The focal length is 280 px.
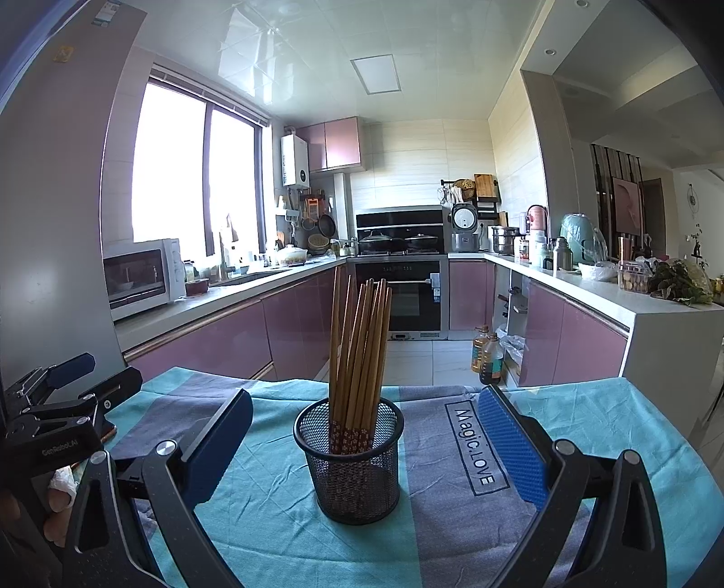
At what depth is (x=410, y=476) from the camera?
0.25 m

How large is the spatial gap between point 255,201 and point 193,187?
802mm

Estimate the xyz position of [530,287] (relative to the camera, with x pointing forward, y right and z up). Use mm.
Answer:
(1189, 817, 125)

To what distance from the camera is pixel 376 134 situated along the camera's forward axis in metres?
2.54

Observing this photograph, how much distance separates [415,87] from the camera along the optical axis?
1.72 meters

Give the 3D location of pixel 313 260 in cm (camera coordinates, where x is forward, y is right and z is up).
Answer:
(231.8, -43.0, 45.2)

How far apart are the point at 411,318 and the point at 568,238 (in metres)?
1.52

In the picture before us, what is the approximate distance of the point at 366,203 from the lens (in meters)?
2.78

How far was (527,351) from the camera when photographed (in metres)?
1.25

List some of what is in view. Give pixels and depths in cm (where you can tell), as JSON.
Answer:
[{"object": "microwave", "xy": [142, 276], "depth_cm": 73.1}, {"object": "black mesh holder", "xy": [350, 466]}, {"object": "oven", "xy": [401, 294], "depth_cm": 243.6}]

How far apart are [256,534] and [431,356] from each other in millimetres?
2101

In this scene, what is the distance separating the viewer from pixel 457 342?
2.39 metres

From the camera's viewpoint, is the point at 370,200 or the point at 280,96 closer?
the point at 280,96

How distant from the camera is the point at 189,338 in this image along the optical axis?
2.473ft

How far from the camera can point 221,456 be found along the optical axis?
0.08m

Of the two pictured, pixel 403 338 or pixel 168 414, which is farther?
pixel 403 338

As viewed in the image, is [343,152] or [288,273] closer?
[288,273]

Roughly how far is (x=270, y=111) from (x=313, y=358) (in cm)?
220.9
